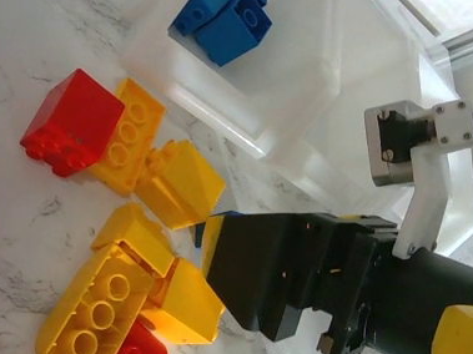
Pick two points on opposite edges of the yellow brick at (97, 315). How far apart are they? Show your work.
Actual size ≈ 3.5 cm
Endpoints: (62, 296), (126, 332)
Size in pixels = sqrt((126 - 62)^2 + (332 - 296)^2) = 73 px
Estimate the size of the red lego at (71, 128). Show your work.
Actual size ≈ 4.8 cm
Endpoints: (49, 163), (100, 85)
Size in pixels = sqrt((100 - 49)^2 + (163 - 85)^2) = 93 px
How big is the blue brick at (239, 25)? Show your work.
Actual size ≈ 5.1 cm
Endpoints: (207, 56), (260, 7)
Size in pixels = sqrt((260 - 207)^2 + (56 - 7)^2) = 72 px
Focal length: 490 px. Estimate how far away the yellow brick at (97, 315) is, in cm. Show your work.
Depth = focal length * actual size / size in pixels = 490 * 3.5 / 73 = 23.5 cm
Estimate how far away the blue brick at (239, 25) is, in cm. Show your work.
Depth = focal length * actual size / size in pixels = 490 * 5.1 / 72 = 34.7 cm
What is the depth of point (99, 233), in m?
0.264
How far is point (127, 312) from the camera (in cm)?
24.0
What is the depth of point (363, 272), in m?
0.206
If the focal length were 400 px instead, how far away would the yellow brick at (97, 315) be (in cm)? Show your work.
Depth = focal length * actual size / size in pixels = 400 * 3.5 / 73 = 19.2 cm
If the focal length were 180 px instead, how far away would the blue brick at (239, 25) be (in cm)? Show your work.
Depth = focal length * actual size / size in pixels = 180 * 5.1 / 72 = 12.7 cm
